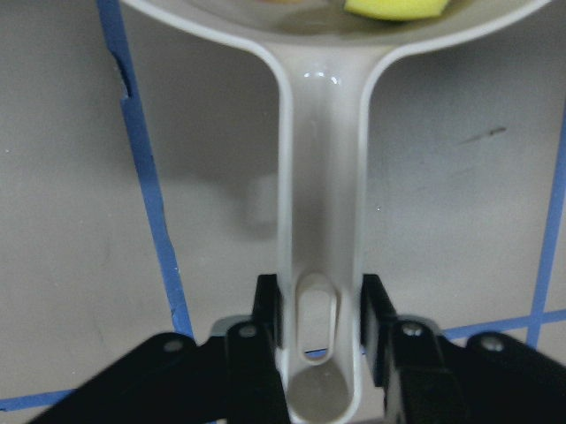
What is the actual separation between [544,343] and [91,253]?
30.1cm

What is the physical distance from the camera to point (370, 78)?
14.6 centimetres

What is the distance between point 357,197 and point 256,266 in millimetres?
103

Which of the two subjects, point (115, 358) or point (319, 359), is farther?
point (115, 358)

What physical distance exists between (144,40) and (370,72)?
4.49 inches

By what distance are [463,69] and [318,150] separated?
11.4cm

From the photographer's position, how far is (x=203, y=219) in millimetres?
226

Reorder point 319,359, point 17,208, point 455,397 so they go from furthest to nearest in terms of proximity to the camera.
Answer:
point 17,208
point 319,359
point 455,397

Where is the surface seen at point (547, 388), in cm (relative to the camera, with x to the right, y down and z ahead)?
(5.6, 3.8, 8.8)

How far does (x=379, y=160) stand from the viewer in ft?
0.751

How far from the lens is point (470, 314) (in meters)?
0.268

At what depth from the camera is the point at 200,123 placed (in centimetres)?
21.0

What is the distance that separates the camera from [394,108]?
8.71 inches

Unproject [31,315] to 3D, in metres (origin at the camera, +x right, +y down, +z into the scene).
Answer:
(-0.144, 0.059, 0.230)

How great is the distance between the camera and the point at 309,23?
17.3cm

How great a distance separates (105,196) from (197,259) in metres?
0.059

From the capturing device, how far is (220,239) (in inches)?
9.09

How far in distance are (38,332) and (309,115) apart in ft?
0.657

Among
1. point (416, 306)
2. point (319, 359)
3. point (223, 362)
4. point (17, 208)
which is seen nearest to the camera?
point (223, 362)

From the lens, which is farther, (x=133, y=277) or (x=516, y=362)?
(x=133, y=277)

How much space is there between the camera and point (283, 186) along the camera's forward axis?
0.153 meters

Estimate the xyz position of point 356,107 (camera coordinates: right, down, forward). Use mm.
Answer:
(26, -39, 151)

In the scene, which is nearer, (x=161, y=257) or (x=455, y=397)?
(x=455, y=397)
